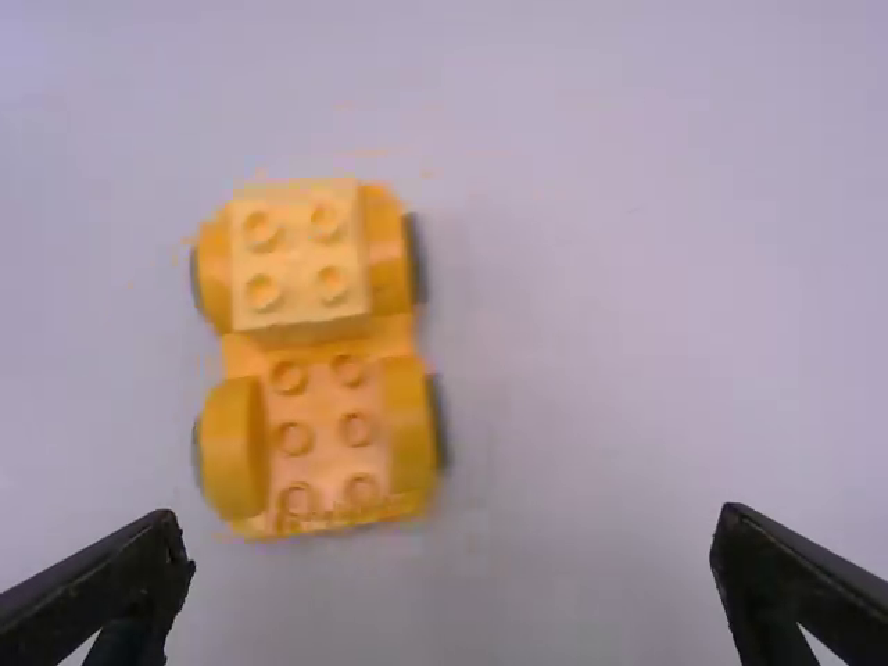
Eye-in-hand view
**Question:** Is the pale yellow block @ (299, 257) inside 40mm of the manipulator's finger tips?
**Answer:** no

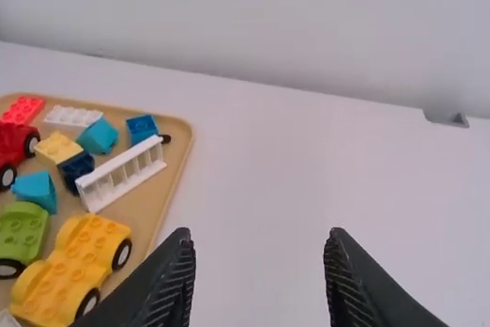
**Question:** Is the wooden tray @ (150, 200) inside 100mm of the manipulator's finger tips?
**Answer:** no

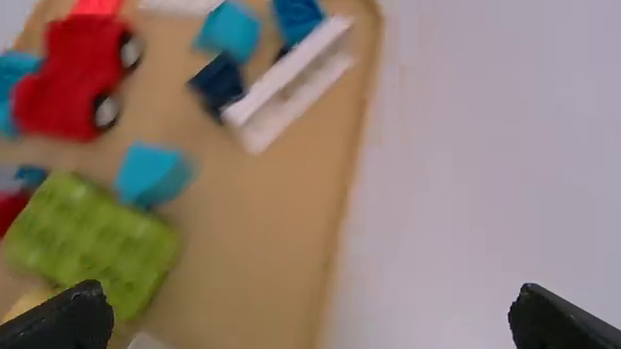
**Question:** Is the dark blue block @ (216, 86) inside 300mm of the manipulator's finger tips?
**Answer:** yes

